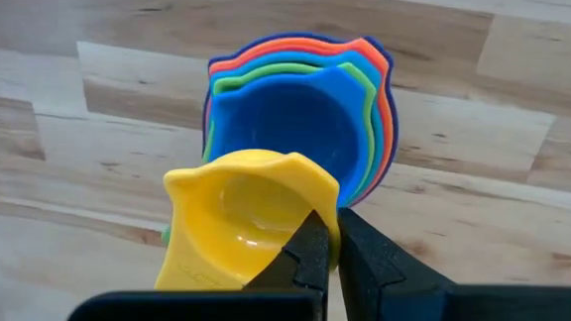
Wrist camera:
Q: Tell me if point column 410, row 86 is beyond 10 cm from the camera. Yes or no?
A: yes
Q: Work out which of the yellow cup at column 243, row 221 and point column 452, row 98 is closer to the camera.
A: yellow cup at column 243, row 221
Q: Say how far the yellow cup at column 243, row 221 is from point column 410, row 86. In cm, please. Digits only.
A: 11.9
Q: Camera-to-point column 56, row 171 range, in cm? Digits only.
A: 24.4
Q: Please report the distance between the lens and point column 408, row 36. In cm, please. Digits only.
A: 16.6
